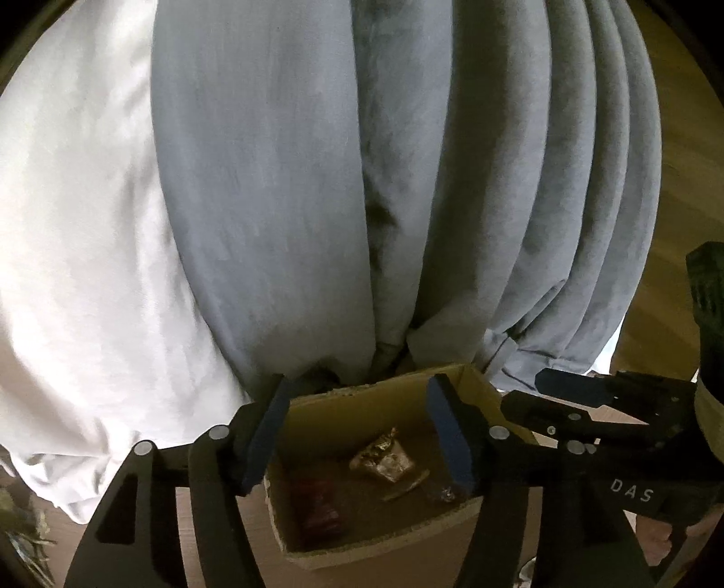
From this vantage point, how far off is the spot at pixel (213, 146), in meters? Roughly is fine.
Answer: 0.15 meters
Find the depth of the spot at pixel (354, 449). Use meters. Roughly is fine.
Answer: 0.31 meters
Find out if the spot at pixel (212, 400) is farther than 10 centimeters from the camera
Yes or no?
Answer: Yes
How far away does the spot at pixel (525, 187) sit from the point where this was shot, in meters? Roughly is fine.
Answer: 0.18 meters
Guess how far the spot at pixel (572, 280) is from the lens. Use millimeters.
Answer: 308 millimeters
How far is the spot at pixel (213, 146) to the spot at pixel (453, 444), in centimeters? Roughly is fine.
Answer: 22 centimeters
